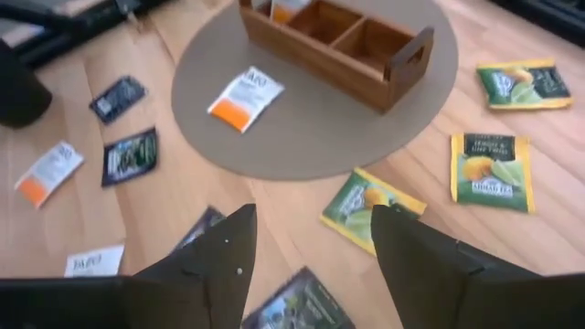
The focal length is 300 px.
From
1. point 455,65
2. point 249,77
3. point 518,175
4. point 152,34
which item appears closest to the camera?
point 518,175

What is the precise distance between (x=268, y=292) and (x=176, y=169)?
0.594 feet

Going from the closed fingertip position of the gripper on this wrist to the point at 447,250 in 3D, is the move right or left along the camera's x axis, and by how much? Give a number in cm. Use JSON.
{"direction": "right", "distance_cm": 2.6}

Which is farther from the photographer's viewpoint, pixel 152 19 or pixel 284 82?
pixel 152 19

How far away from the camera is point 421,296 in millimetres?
75

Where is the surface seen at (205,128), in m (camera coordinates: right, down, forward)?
(-0.107, -0.048, 0.373)

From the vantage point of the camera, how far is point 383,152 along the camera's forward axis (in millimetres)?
306

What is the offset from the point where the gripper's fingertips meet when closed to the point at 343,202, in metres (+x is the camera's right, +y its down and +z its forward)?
(0.041, 0.016, 0.179)

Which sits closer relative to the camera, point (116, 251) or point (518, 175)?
point (518, 175)

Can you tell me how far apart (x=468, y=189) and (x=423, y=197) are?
3.9cm

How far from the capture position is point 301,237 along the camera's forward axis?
11.13 inches

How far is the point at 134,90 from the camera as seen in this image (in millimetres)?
436

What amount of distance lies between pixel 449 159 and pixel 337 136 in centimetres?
11.3

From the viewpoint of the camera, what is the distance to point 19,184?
0.39m

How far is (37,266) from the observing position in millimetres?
327

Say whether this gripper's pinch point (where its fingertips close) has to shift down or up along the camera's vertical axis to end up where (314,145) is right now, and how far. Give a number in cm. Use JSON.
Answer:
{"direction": "up", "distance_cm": 4.2}

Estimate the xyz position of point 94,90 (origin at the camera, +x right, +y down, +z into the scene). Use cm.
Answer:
(-30.7, -12.0, 46.1)

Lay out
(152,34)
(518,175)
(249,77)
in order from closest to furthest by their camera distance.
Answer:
(518,175)
(249,77)
(152,34)

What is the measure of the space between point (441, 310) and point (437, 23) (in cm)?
41.0

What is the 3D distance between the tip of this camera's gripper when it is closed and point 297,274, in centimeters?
17.5

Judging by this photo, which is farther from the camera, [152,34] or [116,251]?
[152,34]

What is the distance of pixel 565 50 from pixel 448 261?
397 mm

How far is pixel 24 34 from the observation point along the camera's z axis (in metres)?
0.56

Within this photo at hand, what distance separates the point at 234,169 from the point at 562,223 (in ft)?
1.00

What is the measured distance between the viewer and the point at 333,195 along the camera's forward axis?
0.30 meters

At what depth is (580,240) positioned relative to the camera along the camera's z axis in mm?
235

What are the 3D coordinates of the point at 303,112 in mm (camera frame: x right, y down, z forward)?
(16, -64, 352)
